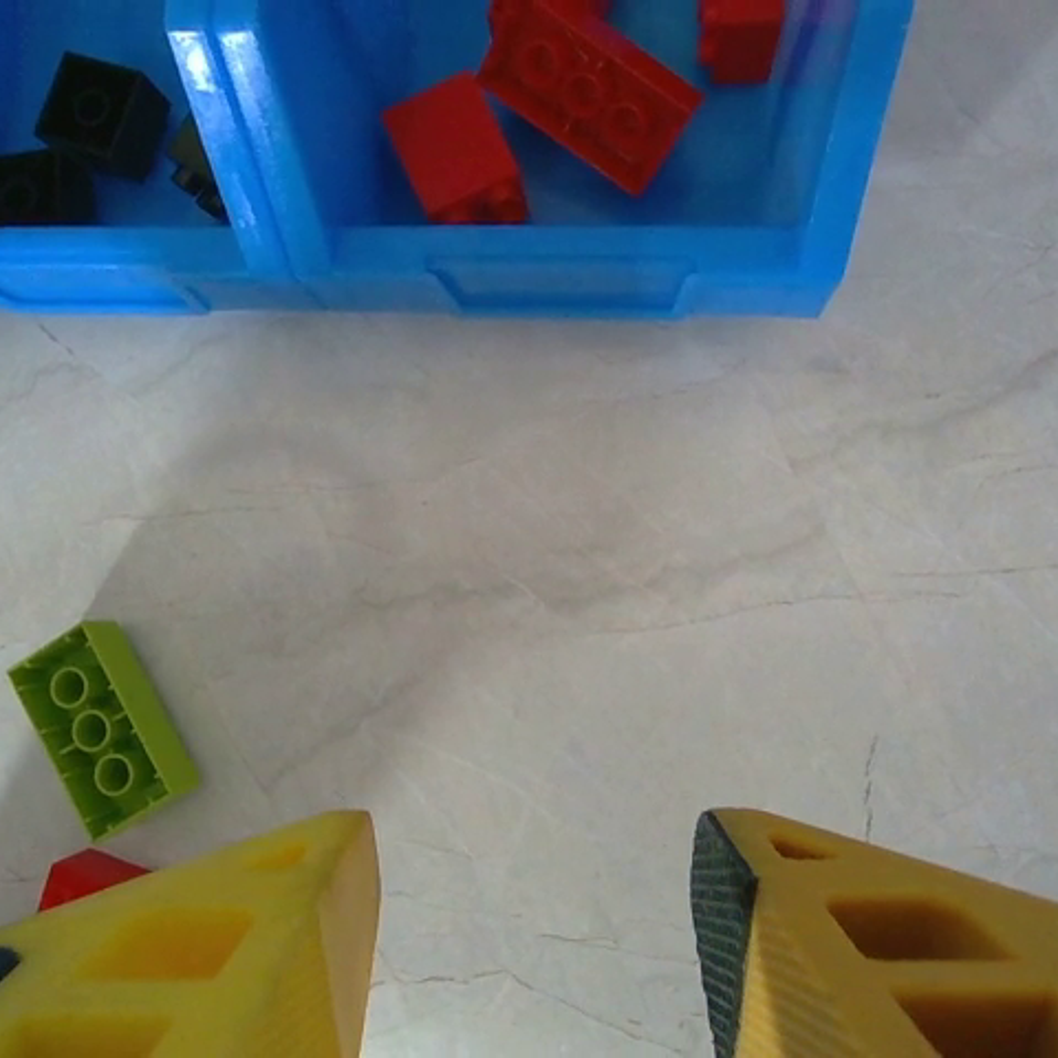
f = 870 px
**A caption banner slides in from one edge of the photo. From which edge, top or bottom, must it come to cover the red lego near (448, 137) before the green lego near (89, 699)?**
top

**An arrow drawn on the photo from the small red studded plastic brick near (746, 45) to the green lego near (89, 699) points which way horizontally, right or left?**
left

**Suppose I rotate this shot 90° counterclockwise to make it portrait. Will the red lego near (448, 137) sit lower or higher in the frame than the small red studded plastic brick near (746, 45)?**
lower

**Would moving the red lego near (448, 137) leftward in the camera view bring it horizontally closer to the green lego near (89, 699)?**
yes

